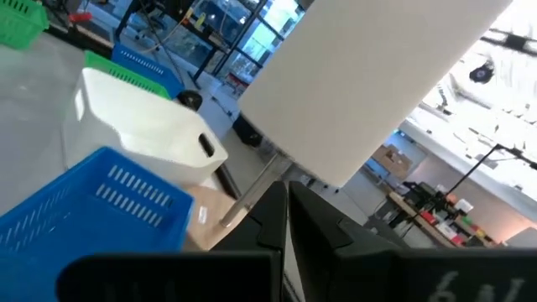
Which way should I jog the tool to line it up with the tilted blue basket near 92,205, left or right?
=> Hmm, left.
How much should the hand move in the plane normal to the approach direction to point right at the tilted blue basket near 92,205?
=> Aligning the claw with the tilted blue basket near 92,205 in the gripper frame takes 18.8 cm to the left and 9.5 cm down.
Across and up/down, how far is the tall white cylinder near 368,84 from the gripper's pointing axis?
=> Go 8.0 cm to the right and 2.6 cm up.
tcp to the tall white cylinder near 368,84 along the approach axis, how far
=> Still 14.9 cm.
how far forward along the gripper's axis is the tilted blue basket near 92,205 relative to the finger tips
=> Estimated 14.4 cm.
